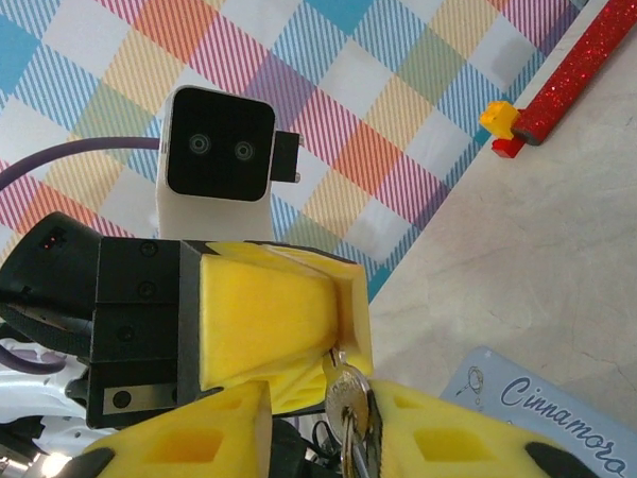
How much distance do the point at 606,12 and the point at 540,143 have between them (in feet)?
0.50

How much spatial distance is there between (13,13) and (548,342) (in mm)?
748

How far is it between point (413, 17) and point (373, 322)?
18.45 inches

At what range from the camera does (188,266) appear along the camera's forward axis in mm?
125

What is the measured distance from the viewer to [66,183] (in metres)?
0.61

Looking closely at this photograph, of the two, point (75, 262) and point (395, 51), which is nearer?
point (75, 262)

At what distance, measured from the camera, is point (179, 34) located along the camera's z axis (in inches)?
23.34

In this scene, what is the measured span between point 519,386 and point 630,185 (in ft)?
0.76

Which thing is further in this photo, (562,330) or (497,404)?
(562,330)

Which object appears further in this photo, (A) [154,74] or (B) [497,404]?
(A) [154,74]

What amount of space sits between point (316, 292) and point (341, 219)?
60.4cm

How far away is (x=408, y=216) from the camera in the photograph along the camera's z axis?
2.353 feet

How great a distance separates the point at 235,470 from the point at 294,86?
0.64 metres

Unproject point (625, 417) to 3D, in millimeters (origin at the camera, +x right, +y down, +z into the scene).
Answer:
(203, 118, 276)

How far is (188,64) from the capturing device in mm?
604

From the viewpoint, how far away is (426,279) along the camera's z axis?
563 millimetres

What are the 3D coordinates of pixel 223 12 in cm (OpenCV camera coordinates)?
(-13.7, -32.6, 59.6)

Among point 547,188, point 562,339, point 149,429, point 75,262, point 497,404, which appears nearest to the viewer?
point 149,429

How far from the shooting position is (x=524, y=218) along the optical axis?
46.6 cm

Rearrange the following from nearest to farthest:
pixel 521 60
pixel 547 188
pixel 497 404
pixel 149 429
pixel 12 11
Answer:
1. pixel 149 429
2. pixel 497 404
3. pixel 547 188
4. pixel 12 11
5. pixel 521 60

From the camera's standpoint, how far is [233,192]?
175 mm

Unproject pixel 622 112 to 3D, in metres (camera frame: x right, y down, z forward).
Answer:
(0.309, -0.129, 0.429)

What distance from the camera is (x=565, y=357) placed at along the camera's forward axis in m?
0.33
